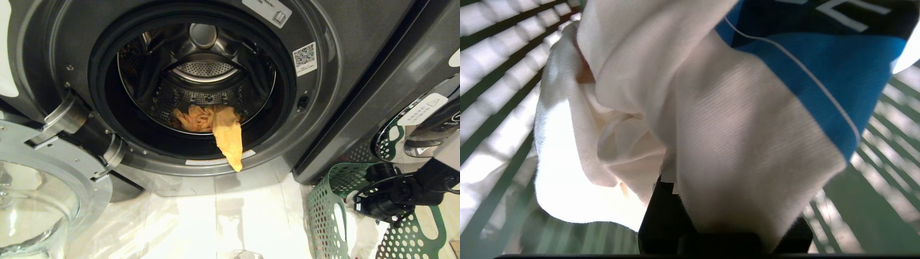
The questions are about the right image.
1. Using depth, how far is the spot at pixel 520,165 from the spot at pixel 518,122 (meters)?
They're about 0.098 m apart.
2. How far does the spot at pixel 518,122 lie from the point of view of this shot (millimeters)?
Estimated at 367 mm.
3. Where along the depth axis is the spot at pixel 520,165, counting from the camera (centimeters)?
Approximately 41.8 cm.
